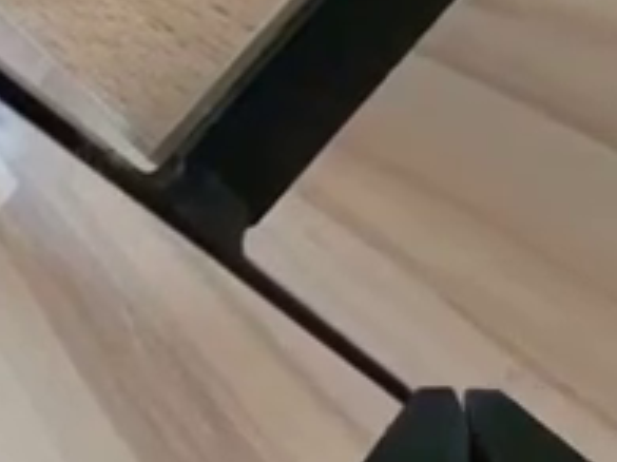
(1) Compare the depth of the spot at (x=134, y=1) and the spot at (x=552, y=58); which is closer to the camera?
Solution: spot at (x=134, y=1)
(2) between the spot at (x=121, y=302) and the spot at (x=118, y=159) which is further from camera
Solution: spot at (x=121, y=302)
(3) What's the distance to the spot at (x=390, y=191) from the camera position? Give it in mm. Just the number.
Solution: 298
